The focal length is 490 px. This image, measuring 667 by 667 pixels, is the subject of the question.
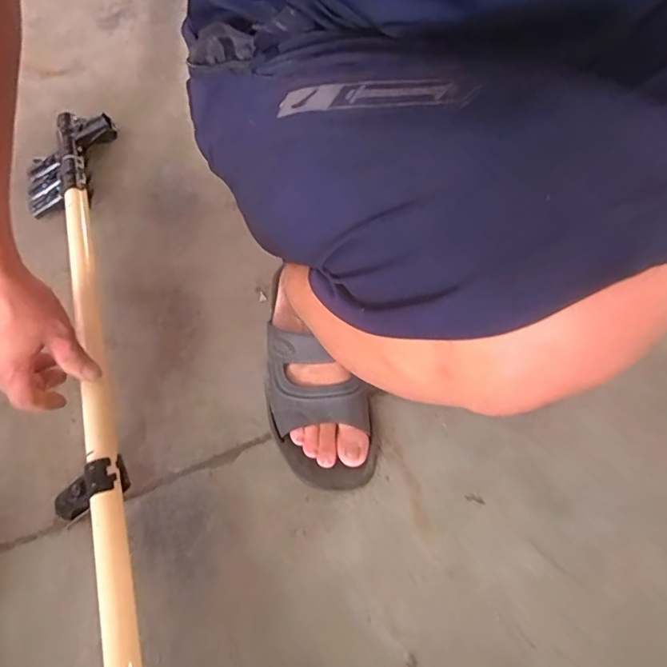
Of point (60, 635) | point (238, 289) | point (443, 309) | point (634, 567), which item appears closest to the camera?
point (443, 309)

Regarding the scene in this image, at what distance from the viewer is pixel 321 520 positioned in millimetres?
493

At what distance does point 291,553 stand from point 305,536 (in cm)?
2.1

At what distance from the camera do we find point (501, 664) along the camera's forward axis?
43.8cm

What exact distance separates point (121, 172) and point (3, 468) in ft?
1.395

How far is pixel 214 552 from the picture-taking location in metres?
0.477

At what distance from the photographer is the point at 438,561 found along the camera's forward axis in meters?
0.479

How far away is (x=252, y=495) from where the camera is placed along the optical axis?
0.499m

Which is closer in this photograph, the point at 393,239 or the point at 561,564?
the point at 393,239

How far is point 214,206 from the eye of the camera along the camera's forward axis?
26.95 inches

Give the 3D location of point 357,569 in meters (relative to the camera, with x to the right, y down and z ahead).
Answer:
(0.024, 0.229, 0.474)

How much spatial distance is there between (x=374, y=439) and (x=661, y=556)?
31.7cm

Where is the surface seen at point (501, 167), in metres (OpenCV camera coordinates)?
(0.054, -0.053, 0.157)

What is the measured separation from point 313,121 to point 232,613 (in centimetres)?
43.1

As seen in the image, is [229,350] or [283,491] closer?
[283,491]

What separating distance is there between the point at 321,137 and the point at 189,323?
0.419 metres

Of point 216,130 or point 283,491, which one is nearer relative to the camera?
point 216,130

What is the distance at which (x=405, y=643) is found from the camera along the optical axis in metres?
0.445

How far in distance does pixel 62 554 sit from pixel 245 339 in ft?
0.940

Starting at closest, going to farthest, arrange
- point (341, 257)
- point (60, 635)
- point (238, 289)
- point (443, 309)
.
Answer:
point (443, 309)
point (341, 257)
point (60, 635)
point (238, 289)

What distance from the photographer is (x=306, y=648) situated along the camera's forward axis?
1.453 feet

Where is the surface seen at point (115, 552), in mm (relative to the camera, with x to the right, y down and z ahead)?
(-192, 193, 430)

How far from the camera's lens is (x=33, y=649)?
43.7 centimetres
